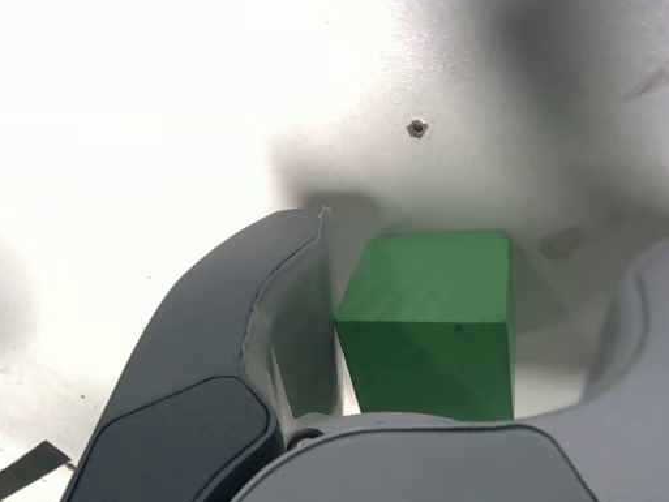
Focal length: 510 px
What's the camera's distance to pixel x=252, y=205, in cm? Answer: Looks like 16.1 centimeters.
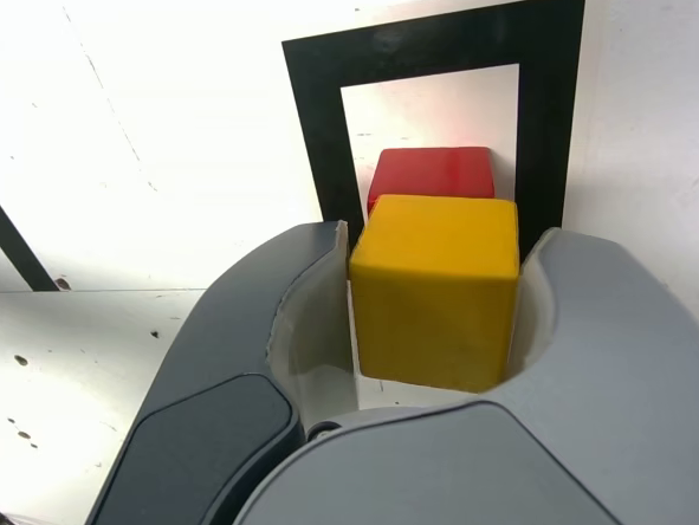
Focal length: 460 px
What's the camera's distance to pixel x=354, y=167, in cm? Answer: Looks like 18.5 centimeters.
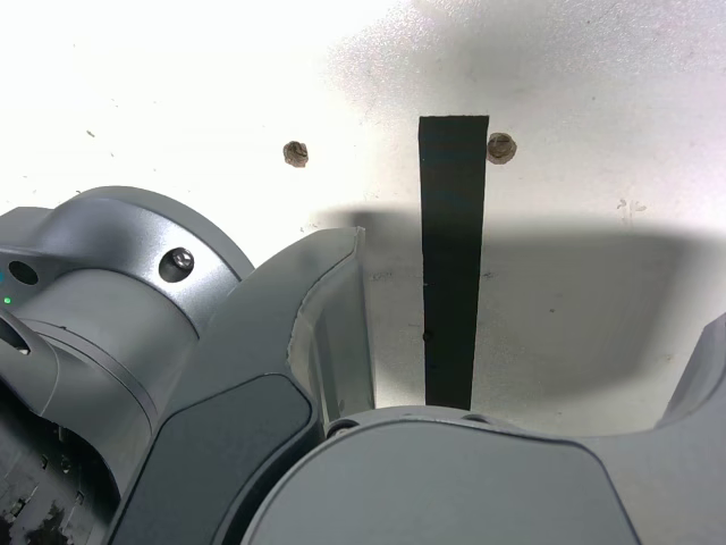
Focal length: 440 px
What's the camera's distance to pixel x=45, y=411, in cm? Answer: Looks like 11.4 centimeters.
